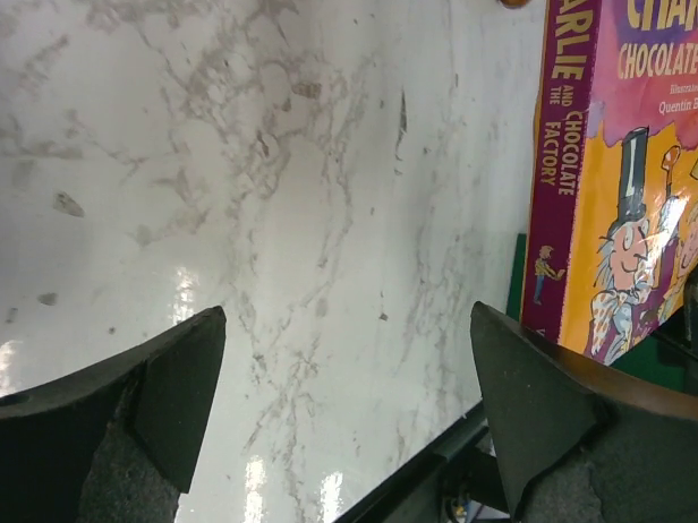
Q1. For my depth test, please say which of pixel (x=112, y=460) and pixel (x=221, y=479) is the farther object. Use a full sentence.
A1. From the camera's viewpoint, the farther of pixel (x=112, y=460) and pixel (x=221, y=479) is pixel (x=221, y=479).

Q2. For my depth test, please say which of pixel (x=422, y=223) and pixel (x=121, y=422) is the farther object. Use a full sentence.
A2. From the camera's viewpoint, the farther of pixel (x=422, y=223) and pixel (x=121, y=422) is pixel (x=422, y=223).

Q3. For my depth test, please say which of pixel (x=143, y=382) and pixel (x=178, y=156) is the farther object. Use a full sentence.
A3. From the camera's viewpoint, the farther of pixel (x=143, y=382) and pixel (x=178, y=156) is pixel (x=178, y=156).

Q4. How far away from the viewer does pixel (x=274, y=489) sit? (in centimeters) Use a full sentence.
A4. The z-distance from the camera to pixel (x=274, y=489) is 27.2 cm.

